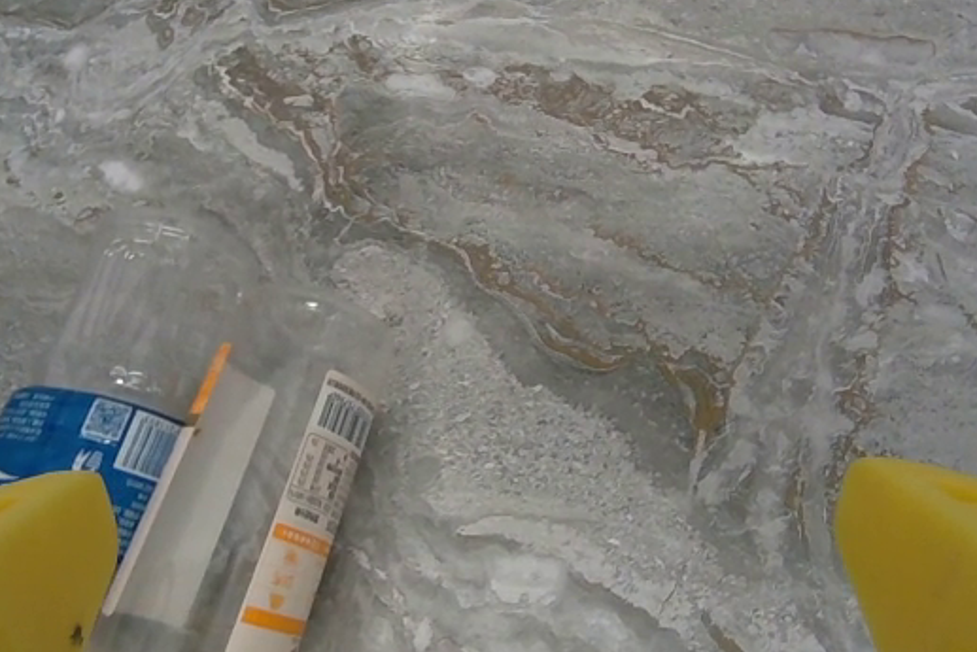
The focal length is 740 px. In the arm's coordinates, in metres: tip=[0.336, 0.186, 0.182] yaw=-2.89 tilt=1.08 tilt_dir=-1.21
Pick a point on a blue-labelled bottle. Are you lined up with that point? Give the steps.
Blue-labelled bottle: pixel (155, 307)
Going straight down, the gripper lands at: (583, 646)
Error right in the image ≈ -0.142 m
Error up in the image ≈ 0.108 m
Image right, in the arm's axes = (cos(yaw), sin(yaw)) = (cos(-2.89), sin(-2.89)) = (-0.969, -0.249)
Image up, in the arm's axes = (-sin(yaw), cos(yaw)) = (0.249, -0.969)
Move = error right · image right + error up · image up = -0.142 · (-0.969, -0.249) + 0.108 · (0.249, -0.969) = (0.164, -0.069) m
Target = tip + move = (0.336, 0.186) + (0.164, -0.069) = (0.500, 0.117) m
Length of the move = √(0.164² + (-0.069)²) = 0.178 m
Lined up (within 0.02 m)? 0.178 ≥ 0.02, so no
